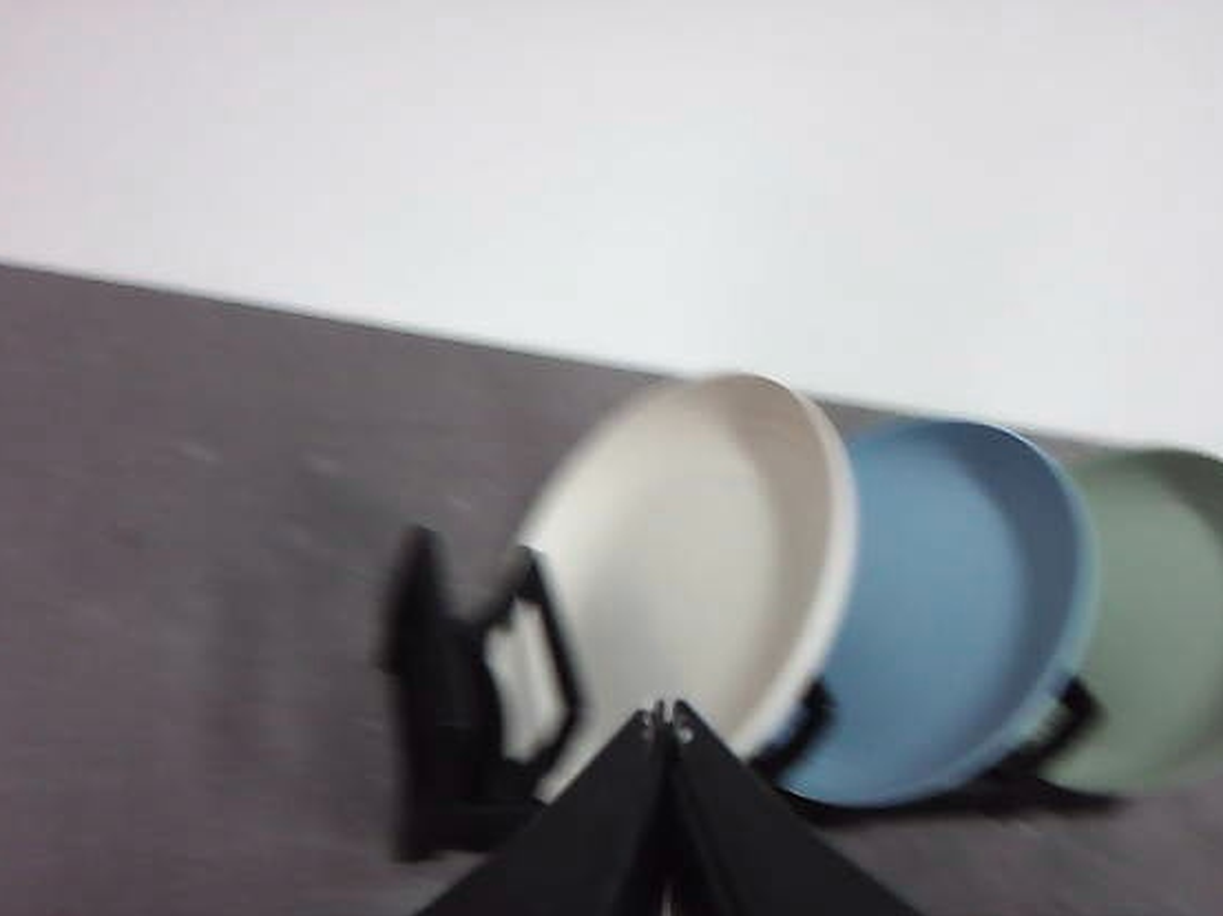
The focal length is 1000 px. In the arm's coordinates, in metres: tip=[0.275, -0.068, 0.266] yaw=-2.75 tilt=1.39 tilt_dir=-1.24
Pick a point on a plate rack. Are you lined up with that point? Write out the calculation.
Plate rack: pixel (461, 709)
Going straight down, the gripper lands: below the image
Error right in the image ≈ -0.020 m
Error up in the image ≈ 0.188 m
Image right, in the arm's axes = (cos(yaw), sin(yaw)) = (cos(-2.75), sin(-2.75)) = (-0.924, -0.382)
Image up, in the arm's axes = (-sin(yaw), cos(yaw)) = (0.382, -0.924)
Move = error right × image right + error up × image up = -0.020 × (-0.924, -0.382) + 0.188 × (0.382, -0.924) = (0.090, -0.166) m
New position = tip + move = (0.275, -0.068) + (0.090, -0.166) = (0.365, -0.234) m
Length of the move = √(0.090² + (-0.166)²) = 0.189 m
Lined up (within 0.02 m)? 0.189 ≥ 0.02, so no
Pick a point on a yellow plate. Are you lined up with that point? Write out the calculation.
Yellow plate: pixel (695, 563)
Going straight down, the gripper lands: below the image
Error right in the image ≈ 0.062 m
Error up in the image ≈ 0.282 m
Image right, in the arm's axes = (cos(yaw), sin(yaw)) = (cos(-2.75), sin(-2.75)) = (-0.924, -0.382)
Image up, in the arm's axes = (-sin(yaw), cos(yaw)) = (0.382, -0.924)
Move = error right × image right + error up × image up = 0.062 × (-0.924, -0.382) + 0.282 × (0.382, -0.924) = (0.050, -0.284) m
New position = tip + move = (0.275, -0.068) + (0.050, -0.284) = (0.325, -0.352) m
Length of the move = √(0.050² + (-0.284)²) = 0.288 m
Lined up (within 0.02 m)? 0.288 ≥ 0.02, so no
